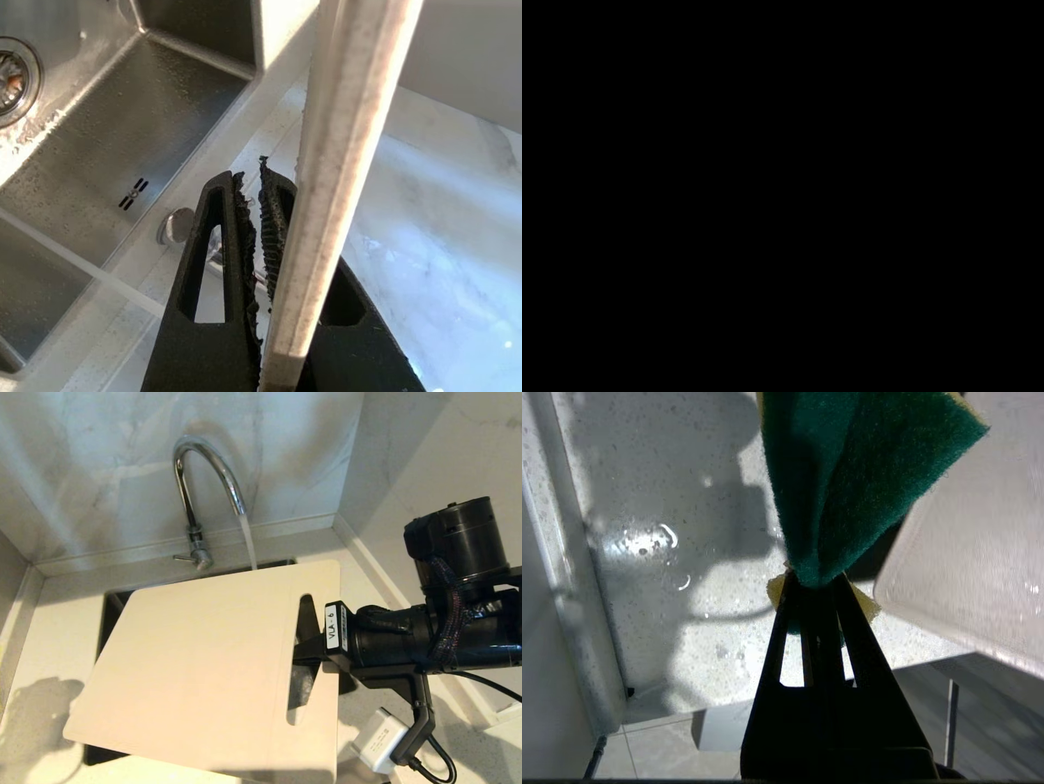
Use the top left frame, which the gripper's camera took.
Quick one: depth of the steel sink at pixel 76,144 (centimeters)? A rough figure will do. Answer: 61 cm
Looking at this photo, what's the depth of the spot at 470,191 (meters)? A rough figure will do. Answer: 0.68 m
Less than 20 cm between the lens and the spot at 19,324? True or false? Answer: False
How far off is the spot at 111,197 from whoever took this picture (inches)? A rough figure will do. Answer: 23 in
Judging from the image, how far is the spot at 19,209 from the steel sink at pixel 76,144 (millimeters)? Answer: 118 mm
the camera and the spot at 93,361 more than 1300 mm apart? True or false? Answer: False
